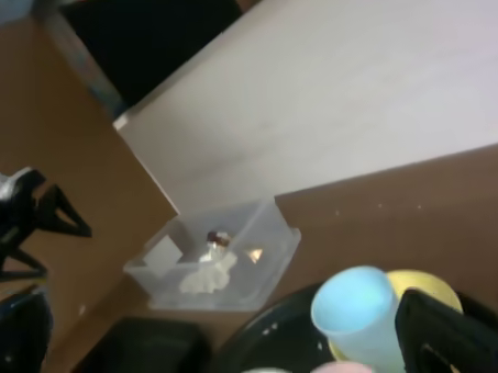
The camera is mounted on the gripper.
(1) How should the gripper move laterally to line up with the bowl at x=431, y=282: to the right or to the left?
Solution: right
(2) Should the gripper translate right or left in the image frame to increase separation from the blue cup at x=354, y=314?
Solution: left
